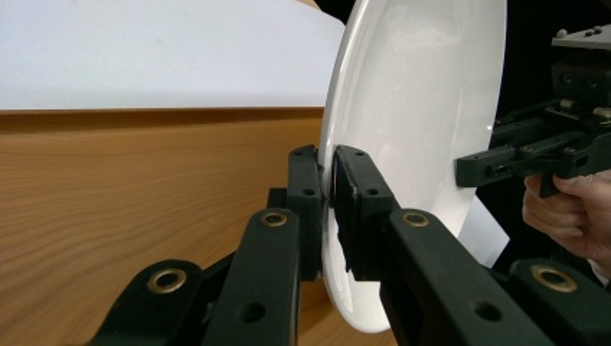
| the spot at <77, 68> depth (from camera) (centimeters) | 21 |
| distance from the spot at <79, 302> to the spot at <271, 322> (centimeters) | 14 |
| the spot at <79, 302> depth from viewpoint (centimeters) | 14 |
| camera-to-spot at <211, 91> distance (centimeters) | 28 |
| range to the spot at <271, 322> (centimeters) | 5 |
| estimated 3D distance, the spot at <320, 22> to the spot at <61, 81> (centimeters) | 43 |
| camera depth of the spot at <61, 81> (centimeters) | 20 |
